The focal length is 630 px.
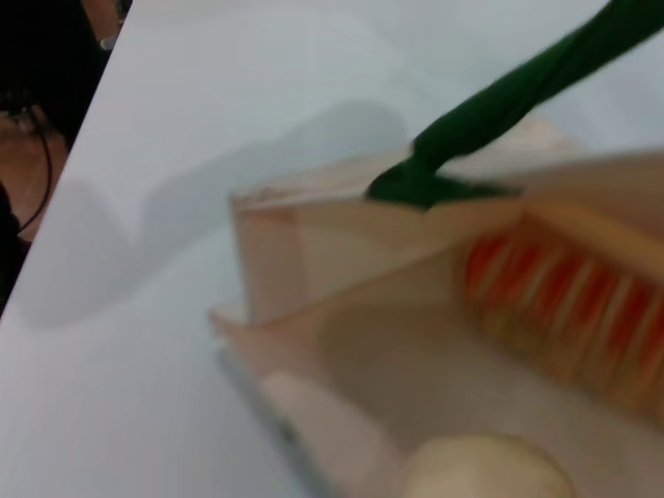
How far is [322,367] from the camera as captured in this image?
1.021 feet

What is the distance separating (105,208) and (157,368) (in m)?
0.131

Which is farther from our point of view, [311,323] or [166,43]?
[166,43]

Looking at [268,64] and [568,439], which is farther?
[268,64]

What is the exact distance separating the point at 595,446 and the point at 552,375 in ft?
0.124

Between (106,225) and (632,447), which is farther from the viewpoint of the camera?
(106,225)

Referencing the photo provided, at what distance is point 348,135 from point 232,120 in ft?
0.281

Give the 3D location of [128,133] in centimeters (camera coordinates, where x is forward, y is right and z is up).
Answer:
(45.0, -15.0, 8.4)

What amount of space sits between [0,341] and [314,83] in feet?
0.915

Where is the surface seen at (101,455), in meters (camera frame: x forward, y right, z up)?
(0.290, -0.109, -0.094)

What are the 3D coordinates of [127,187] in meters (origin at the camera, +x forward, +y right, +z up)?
(0.412, -0.138, 0.041)

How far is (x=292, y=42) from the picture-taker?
0.522 m

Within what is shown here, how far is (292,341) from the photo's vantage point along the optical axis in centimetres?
32.3

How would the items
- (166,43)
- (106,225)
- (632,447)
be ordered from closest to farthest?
(632,447) < (106,225) < (166,43)

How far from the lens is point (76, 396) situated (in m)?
0.311

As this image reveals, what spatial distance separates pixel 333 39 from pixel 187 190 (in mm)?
201

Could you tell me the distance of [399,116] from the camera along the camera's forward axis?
44.8 cm

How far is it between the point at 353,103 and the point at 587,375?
0.256m

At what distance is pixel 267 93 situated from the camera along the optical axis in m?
0.474

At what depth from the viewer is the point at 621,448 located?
280 mm

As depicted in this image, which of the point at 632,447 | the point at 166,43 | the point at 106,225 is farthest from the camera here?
the point at 166,43

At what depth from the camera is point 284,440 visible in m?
0.290

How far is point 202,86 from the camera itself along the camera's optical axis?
1.591ft
